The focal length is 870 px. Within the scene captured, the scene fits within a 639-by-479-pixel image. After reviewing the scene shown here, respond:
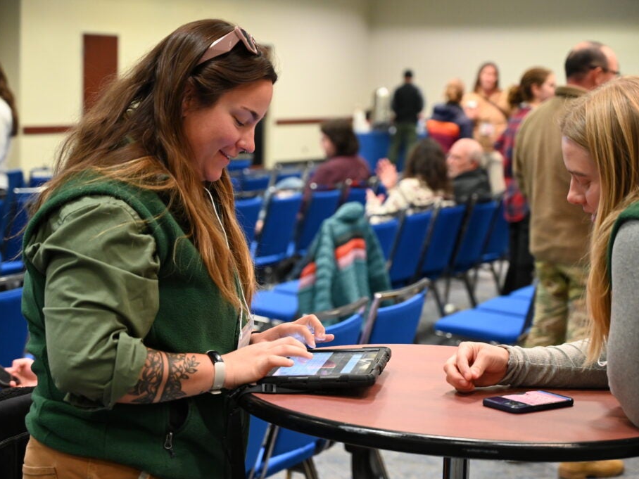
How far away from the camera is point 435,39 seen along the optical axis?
16371mm

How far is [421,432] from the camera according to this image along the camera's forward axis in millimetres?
1336

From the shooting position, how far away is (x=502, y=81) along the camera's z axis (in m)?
15.4

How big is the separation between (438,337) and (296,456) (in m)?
2.87

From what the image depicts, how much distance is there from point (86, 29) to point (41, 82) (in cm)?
104

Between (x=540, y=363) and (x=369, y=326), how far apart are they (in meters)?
1.02

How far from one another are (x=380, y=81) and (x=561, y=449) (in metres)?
16.1

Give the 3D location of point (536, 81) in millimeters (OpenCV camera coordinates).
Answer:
(1462, -1061, 5820)

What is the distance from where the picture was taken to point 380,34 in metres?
17.0

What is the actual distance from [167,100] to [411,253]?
3.61 meters

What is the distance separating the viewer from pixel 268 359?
152 centimetres

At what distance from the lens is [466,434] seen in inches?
52.5

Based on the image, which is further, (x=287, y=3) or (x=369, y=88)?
(x=369, y=88)

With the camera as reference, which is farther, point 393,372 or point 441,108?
point 441,108

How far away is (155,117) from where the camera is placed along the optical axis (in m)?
1.53

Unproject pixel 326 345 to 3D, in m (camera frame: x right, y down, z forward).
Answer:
(0.02, 0.30, 2.48)

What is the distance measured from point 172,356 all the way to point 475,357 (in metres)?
0.57

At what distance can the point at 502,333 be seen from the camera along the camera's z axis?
12.4ft

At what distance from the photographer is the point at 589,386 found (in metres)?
1.65

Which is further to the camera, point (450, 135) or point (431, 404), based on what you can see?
point (450, 135)

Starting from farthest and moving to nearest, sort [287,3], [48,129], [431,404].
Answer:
[287,3], [48,129], [431,404]

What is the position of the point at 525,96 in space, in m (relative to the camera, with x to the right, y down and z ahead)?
(1.41, -0.98, 5.94)

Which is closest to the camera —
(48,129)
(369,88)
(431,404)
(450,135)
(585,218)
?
(431,404)
